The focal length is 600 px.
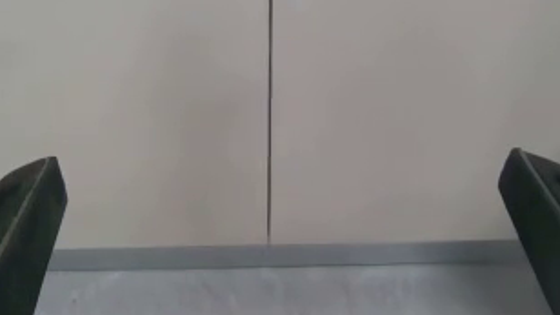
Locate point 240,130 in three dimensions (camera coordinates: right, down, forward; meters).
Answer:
(-0.047, -0.032, 0.711)

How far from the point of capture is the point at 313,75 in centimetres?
66.9

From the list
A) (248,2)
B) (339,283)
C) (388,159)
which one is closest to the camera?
(248,2)

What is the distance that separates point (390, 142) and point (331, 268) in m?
0.290

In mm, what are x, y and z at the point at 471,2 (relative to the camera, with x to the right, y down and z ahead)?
(193, -155, 625)

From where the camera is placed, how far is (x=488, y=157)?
76.5cm

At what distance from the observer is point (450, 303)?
916 millimetres

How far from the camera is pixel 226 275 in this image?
0.931 m

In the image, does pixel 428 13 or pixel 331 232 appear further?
pixel 331 232

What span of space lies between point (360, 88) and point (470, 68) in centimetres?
12.1

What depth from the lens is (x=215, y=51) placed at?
639 millimetres

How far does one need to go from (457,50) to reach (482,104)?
0.285 ft

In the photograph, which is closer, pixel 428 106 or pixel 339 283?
pixel 428 106

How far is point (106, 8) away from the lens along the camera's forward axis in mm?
596

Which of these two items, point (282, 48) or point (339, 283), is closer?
point (282, 48)

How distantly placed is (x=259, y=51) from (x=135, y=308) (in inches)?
18.26

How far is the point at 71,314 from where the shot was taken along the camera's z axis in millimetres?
872

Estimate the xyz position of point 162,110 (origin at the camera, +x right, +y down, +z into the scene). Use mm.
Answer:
(-135, -54, 682)

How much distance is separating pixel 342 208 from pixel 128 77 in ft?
1.110

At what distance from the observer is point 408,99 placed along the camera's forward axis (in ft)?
2.295

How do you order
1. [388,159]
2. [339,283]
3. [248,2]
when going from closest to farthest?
1. [248,2]
2. [388,159]
3. [339,283]

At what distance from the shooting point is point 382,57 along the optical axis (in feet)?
2.166

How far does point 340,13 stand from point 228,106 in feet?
0.534
